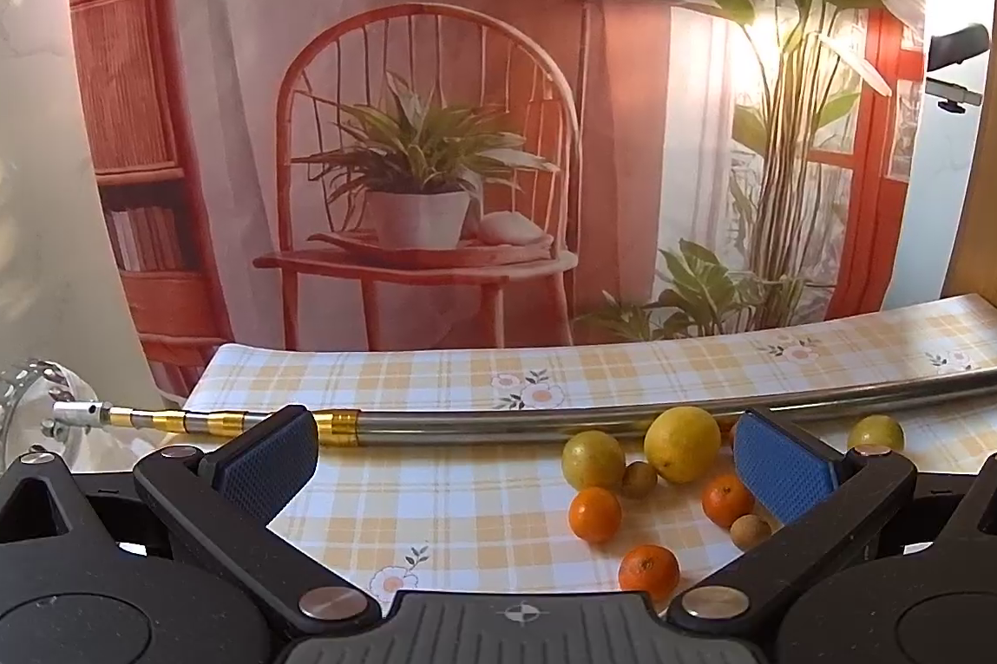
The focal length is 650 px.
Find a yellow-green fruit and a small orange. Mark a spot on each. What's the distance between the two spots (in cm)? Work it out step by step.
Yellow-green fruit: pixel (682, 437), depth ≈ 44.2 cm
Small orange: pixel (595, 511), depth ≈ 40.4 cm
Difference in the image plane ≈ 7.6 cm
Depth difference = 44.2 - 40.4 = 3.8 cm
Total distance = sqrt(difference in the image plane^2 + depth difference^2) = sqrt(7.6^2 + 3.8^2) = 8.5 cm
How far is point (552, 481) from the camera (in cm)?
46.7
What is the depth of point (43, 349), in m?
1.01
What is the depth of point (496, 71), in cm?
79.2
